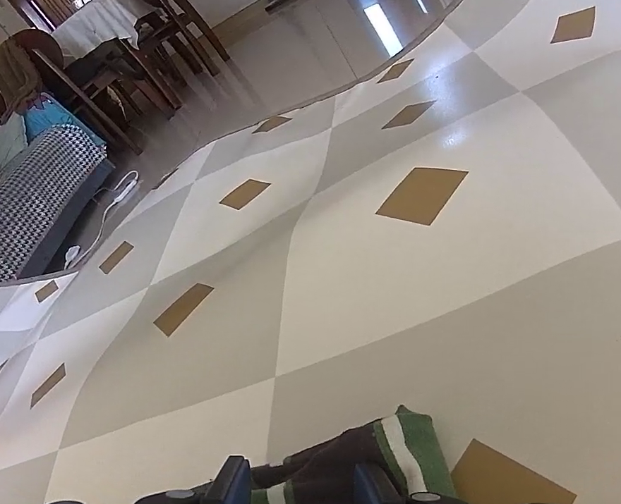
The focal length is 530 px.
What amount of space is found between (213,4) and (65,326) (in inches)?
177.37

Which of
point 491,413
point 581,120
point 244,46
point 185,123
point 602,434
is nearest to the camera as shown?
point 602,434

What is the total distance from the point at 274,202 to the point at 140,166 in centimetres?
182.3

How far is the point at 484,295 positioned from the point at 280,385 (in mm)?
100

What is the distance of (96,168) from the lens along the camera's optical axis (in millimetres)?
2060

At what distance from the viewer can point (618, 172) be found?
8.52 inches

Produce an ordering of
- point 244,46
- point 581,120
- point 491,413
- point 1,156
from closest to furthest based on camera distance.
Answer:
point 491,413 → point 581,120 → point 1,156 → point 244,46

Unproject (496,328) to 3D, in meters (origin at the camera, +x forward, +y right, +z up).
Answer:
(0.191, 0.071, -0.027)

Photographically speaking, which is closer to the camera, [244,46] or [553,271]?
[553,271]

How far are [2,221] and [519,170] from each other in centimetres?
161.1

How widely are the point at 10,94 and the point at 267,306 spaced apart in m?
2.320

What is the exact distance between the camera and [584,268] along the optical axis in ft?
0.612

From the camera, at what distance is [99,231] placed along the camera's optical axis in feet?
5.644

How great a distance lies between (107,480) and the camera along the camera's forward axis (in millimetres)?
251

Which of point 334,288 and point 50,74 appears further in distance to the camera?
point 50,74

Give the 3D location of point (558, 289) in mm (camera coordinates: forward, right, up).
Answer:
(187, 96, -11)

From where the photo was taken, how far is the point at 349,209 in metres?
0.321

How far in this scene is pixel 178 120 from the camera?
2.466 metres

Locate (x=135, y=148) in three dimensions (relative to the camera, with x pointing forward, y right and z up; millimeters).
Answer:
(2321, -800, 502)

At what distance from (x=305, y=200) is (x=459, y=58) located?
0.253 meters

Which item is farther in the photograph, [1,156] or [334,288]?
[1,156]

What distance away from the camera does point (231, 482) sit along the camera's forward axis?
10.7 centimetres

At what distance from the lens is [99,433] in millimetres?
288
